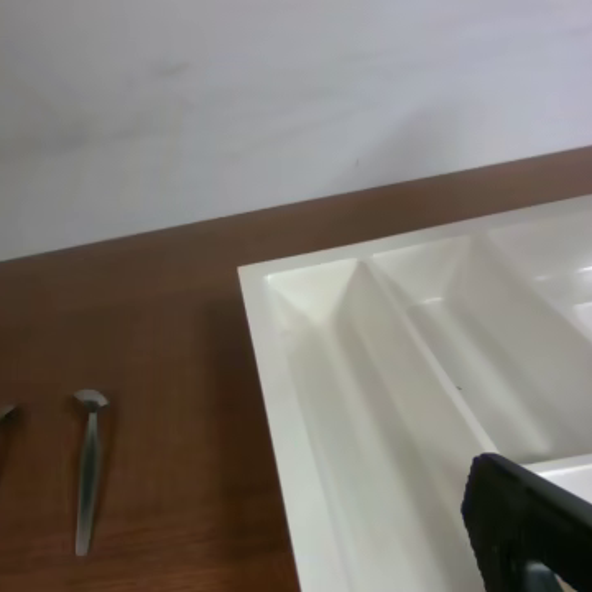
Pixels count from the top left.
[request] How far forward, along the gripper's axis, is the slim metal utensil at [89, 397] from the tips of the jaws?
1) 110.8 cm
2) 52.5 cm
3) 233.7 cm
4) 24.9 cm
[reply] 4) 24.9 cm
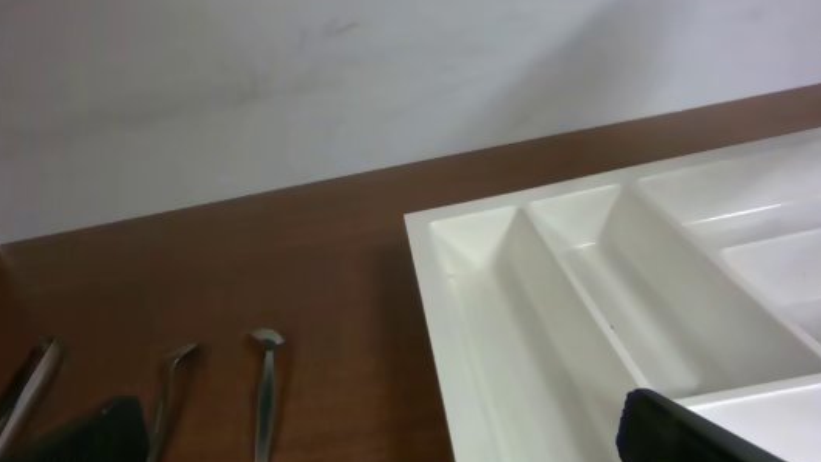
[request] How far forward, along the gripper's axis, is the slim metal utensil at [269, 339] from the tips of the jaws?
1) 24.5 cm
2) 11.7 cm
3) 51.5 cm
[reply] 1) 24.5 cm
